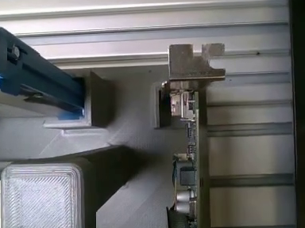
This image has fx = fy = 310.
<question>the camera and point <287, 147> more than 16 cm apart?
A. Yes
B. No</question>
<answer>A.</answer>
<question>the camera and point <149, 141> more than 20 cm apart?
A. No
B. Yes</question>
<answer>B.</answer>
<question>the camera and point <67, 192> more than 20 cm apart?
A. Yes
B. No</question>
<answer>B.</answer>
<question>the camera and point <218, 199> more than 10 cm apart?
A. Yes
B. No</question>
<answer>A.</answer>
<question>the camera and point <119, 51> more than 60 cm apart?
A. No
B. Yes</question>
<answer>A.</answer>
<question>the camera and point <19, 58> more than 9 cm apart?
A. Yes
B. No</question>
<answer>A.</answer>
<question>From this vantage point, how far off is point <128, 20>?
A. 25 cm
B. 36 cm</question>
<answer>A.</answer>
